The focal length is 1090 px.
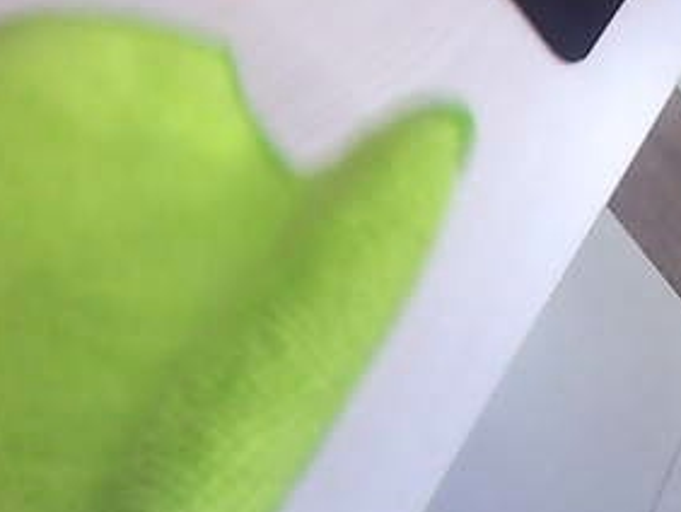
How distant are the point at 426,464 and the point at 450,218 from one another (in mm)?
96

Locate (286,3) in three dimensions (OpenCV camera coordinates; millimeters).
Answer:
(-19, -90, 400)

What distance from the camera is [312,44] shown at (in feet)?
1.323

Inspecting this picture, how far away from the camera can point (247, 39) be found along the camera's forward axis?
0.388m

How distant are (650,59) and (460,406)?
217mm

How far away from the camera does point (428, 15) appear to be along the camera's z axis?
1.439 ft

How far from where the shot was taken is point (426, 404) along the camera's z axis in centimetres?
40.0

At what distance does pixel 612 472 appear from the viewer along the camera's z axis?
161.5 centimetres

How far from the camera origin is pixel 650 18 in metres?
0.527

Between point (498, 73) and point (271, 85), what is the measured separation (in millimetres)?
112

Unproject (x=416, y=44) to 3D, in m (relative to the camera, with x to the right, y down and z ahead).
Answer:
(0.030, -0.083, 0.432)

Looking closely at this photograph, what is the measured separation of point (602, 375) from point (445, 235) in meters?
1.285

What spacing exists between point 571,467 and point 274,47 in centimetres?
128.9

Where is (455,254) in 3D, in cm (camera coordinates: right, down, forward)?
(4.4, 0.0, 42.3)

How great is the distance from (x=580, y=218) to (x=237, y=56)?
0.558 feet

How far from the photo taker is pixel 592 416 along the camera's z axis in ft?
5.285

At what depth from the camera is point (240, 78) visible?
380mm

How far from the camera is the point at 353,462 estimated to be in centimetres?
37.9
